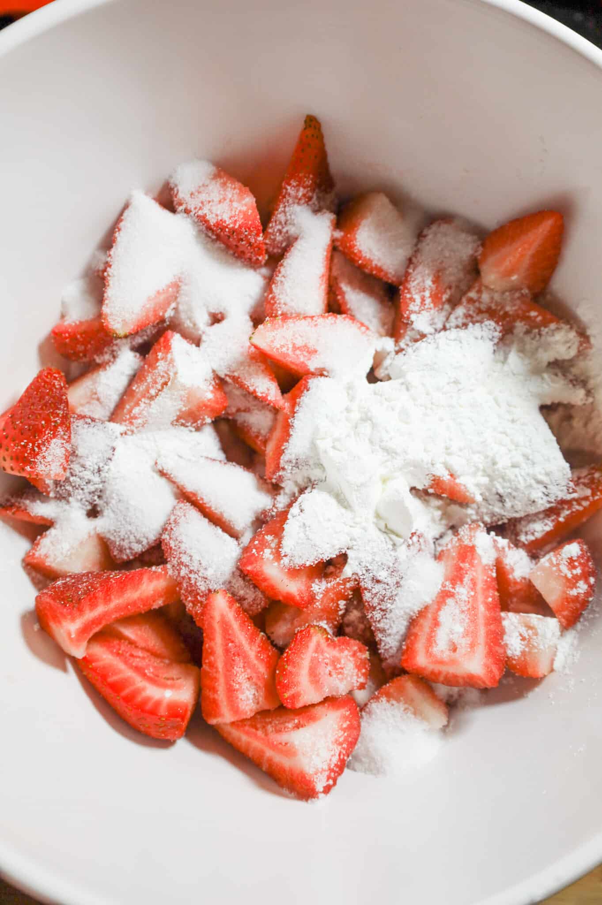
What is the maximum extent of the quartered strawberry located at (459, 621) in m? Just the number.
0.036

